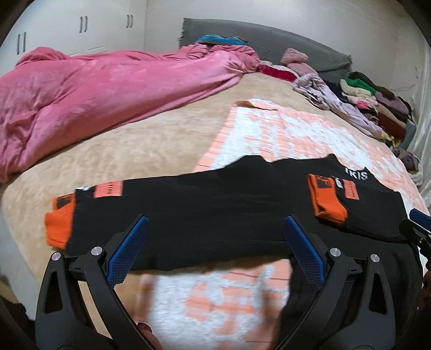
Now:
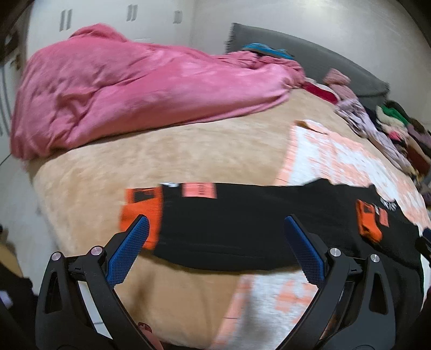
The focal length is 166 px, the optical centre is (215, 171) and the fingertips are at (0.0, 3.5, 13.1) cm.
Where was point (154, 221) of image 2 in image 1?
[67, 223]
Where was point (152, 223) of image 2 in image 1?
[66, 226]
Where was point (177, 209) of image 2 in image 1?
[87, 211]
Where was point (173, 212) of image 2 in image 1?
[83, 213]
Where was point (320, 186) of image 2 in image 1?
[248, 165]
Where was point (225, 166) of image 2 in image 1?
[142, 162]
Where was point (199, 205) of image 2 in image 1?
[107, 204]
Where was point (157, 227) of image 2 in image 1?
[69, 229]
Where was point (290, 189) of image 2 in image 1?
[209, 175]
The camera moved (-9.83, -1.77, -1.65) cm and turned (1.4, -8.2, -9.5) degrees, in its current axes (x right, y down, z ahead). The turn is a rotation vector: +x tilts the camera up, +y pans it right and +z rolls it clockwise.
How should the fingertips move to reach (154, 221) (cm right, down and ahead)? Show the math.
Same point in image 1: (67, 223)
Lens distortion: too large to triangulate
Depth ≈ 17.6 cm
Right of the camera ≈ -7.0 cm
Down from the camera ≈ 5.7 cm
From the fingertips = (right, down, depth) - fingertips = (-7.0, 5.7, 17.6) - (0.0, 3.5, 13.1) = (-7.0, 2.2, 4.5) cm
Between the fingers? no
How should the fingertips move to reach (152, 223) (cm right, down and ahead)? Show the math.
Same point in image 1: (66, 226)
Lens distortion: too large to triangulate
Depth ≈ 17.3 cm
Right of the camera ≈ -7.1 cm
Down from the camera ≈ 6.0 cm
From the fingertips = (right, down, depth) - fingertips = (-7.1, 6.0, 17.3) - (0.0, 3.5, 13.1) = (-7.1, 2.5, 4.2) cm
Between the fingers? no
